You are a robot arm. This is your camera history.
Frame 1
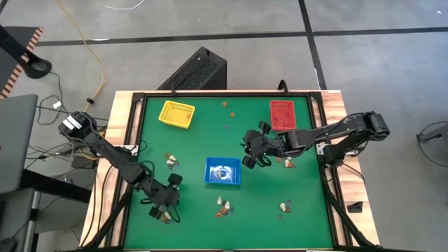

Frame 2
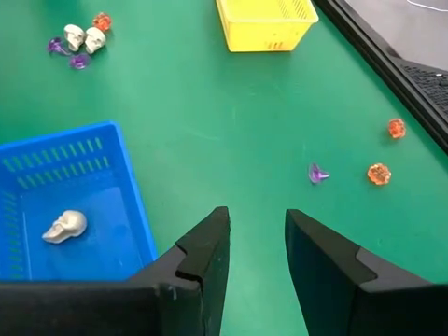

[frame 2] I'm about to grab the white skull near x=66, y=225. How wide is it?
It measures about 19 mm.
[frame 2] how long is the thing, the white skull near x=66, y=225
It's about 33 mm long.
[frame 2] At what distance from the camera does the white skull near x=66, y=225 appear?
Somewhere near 245 mm.
